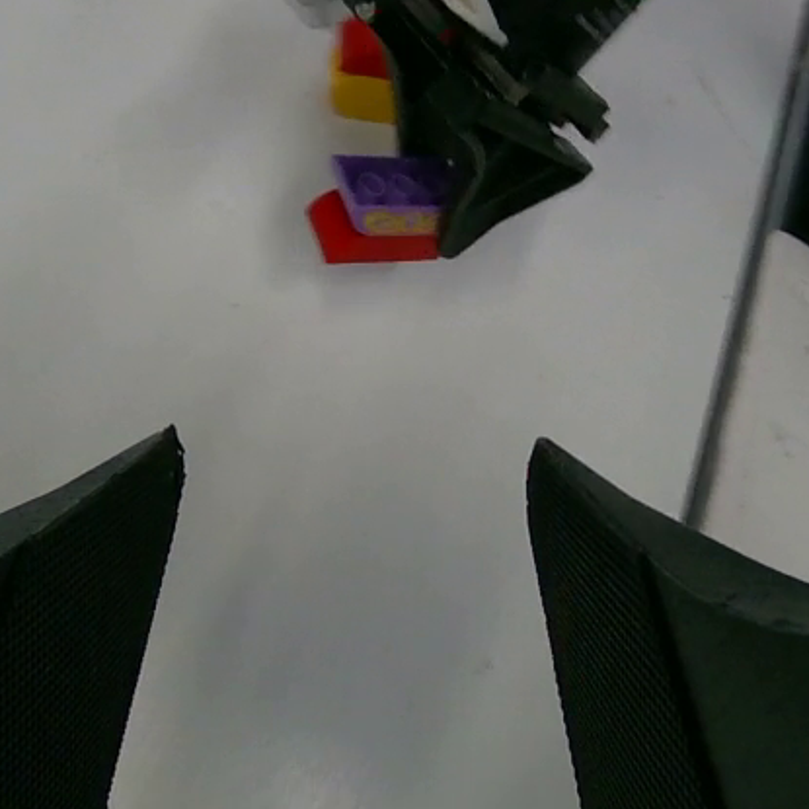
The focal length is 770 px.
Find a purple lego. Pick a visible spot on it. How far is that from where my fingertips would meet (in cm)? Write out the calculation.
Where the fingertips would meet: at (349, 452), depth ≈ 14.9 cm
Purple lego: at (392, 195), depth ≈ 32.6 cm
Ahead = object depth - fingertip depth = 32.6 - 14.9 = 17.7 cm
Right of the fingertips ≈ 1.2 cm
Down from the fingertips ≈ -8.8 cm
Total distance = sqrt(ahead^2 + right^2 + down^2) = sqrt(17.7^2 + 1.2^2 + (-8.8)^2) = 19.8 cm
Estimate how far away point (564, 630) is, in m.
0.119
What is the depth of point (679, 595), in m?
0.077
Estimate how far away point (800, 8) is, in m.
0.683
